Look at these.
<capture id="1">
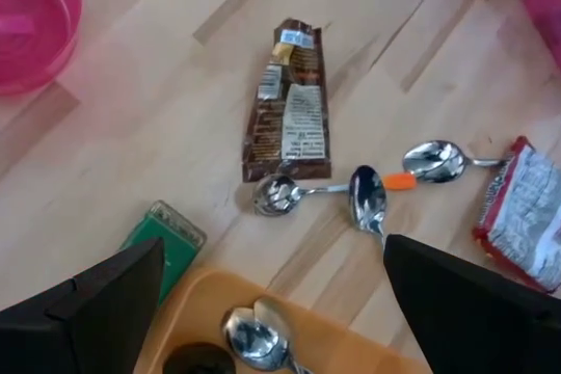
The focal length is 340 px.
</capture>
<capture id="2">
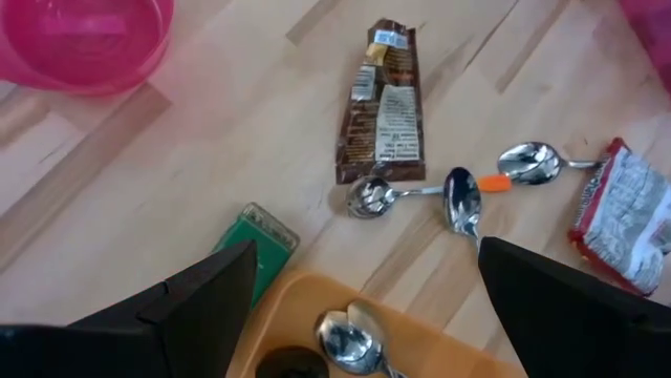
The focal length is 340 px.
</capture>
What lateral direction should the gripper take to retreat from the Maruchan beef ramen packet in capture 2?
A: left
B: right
A: left
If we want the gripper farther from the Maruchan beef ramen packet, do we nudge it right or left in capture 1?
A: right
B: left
B: left
